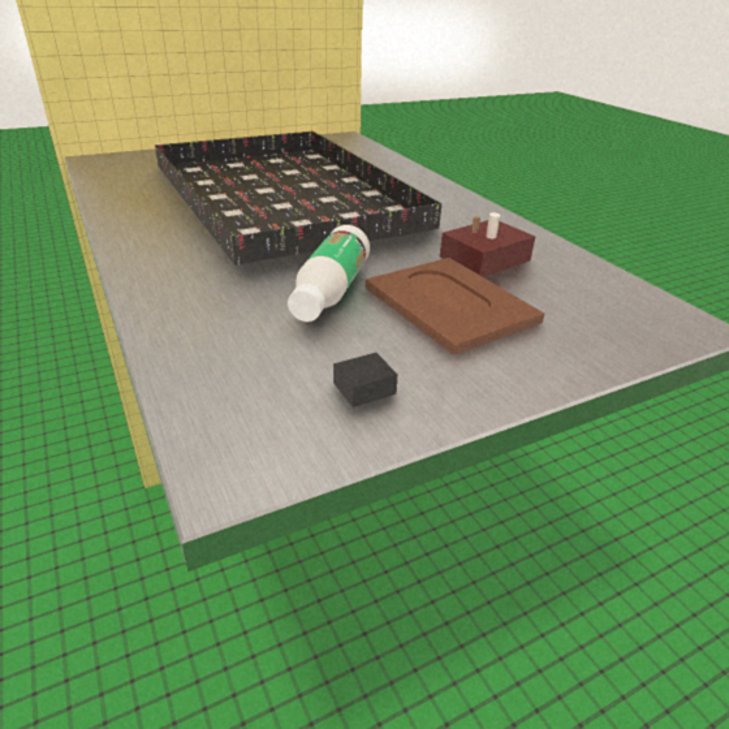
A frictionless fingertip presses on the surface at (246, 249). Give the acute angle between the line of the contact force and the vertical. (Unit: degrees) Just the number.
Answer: 90
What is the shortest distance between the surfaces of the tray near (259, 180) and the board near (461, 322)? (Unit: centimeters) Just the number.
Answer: 10
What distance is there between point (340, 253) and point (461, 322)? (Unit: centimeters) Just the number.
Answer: 13
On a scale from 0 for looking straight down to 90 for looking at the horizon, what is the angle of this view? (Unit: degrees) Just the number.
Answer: 55
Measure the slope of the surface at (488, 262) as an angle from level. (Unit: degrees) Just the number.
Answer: 89
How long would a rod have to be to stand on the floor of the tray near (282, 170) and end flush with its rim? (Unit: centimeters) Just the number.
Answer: 3
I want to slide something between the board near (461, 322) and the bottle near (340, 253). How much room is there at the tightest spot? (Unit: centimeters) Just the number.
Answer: 1
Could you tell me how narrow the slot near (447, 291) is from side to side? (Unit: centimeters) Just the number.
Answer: 5
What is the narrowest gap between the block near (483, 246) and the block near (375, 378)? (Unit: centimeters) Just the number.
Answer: 21
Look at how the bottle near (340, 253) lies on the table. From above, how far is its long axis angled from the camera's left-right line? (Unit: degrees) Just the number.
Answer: 75
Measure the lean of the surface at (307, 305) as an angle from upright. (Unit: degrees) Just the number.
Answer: 0
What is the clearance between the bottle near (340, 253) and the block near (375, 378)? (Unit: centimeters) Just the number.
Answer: 7
